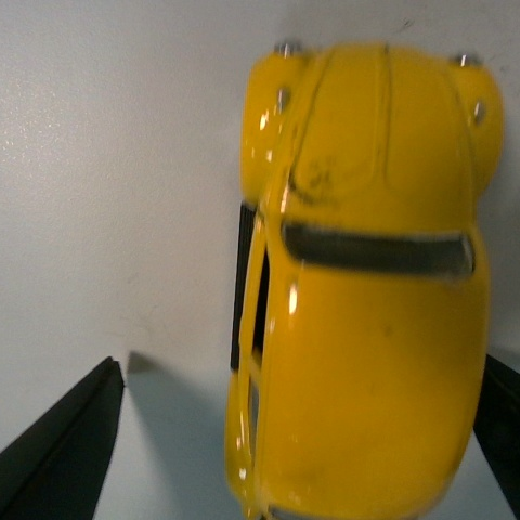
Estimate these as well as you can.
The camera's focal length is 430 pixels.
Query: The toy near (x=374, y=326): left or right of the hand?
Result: right
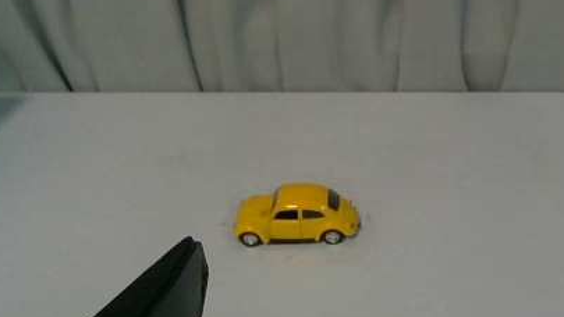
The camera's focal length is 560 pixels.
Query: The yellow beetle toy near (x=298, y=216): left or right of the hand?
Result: left
